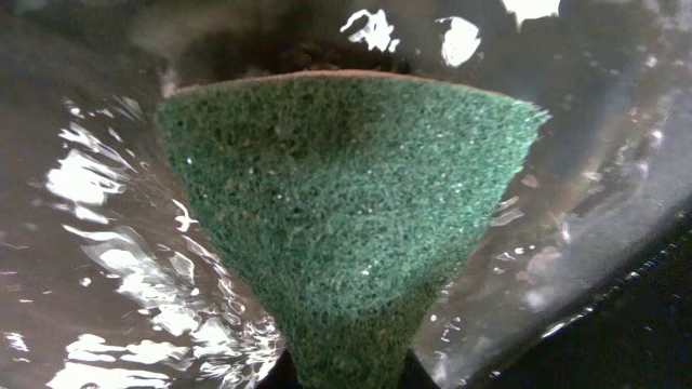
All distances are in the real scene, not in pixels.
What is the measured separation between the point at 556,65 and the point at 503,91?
1.1 cm

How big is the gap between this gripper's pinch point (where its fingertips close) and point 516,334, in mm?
54

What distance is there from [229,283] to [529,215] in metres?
0.076

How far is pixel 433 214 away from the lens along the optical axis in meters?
0.061

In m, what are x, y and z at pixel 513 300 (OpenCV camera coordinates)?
(0.047, 0.030, 0.099)

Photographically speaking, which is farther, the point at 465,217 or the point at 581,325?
the point at 581,325

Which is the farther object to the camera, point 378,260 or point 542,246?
point 542,246

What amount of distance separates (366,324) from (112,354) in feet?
0.252

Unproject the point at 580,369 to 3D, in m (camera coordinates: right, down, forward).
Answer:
(0.064, 0.047, 0.095)

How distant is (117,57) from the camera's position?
0.061m

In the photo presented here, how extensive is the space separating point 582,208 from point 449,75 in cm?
5.0

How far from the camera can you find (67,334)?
90mm

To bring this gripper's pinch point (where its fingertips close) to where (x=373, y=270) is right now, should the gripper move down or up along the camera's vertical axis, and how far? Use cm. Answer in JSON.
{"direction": "up", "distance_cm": 2.1}

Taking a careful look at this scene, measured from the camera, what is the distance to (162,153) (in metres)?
0.070

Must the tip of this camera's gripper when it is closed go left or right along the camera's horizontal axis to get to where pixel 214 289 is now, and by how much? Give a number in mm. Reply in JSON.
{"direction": "left", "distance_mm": 32}

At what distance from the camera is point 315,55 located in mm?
64

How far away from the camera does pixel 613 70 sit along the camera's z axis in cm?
7.1

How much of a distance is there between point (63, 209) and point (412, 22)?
8.0cm

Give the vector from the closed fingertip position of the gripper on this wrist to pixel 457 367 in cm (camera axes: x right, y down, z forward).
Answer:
(3.6, 2.1, 1.6)

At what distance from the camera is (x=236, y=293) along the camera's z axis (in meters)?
0.089

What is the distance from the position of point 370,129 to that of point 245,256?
0.031 metres

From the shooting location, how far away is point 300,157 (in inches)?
2.20

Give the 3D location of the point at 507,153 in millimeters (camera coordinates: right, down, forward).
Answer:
(29, -7, 63)

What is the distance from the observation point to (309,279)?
0.199ft

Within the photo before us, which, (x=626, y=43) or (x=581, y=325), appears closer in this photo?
(x=626, y=43)
